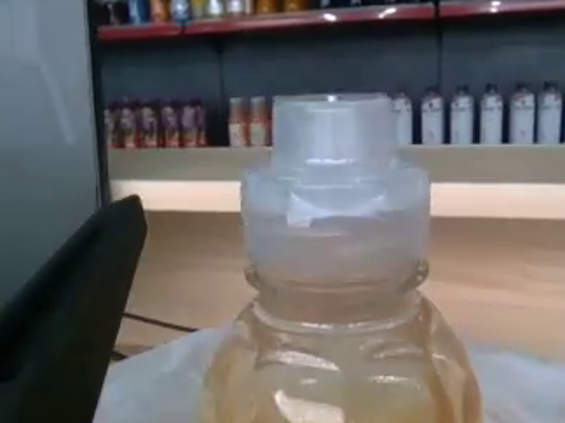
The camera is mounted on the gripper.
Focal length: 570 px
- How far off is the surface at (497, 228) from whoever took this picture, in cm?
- ~39.0 cm
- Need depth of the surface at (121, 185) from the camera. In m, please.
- ~0.358 m
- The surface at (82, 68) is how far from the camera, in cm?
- ~34.5 cm
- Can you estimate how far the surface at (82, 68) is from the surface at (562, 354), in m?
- ~0.375 m
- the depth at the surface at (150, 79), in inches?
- ~74.0 in
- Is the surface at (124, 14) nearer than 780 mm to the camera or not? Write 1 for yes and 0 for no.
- 0
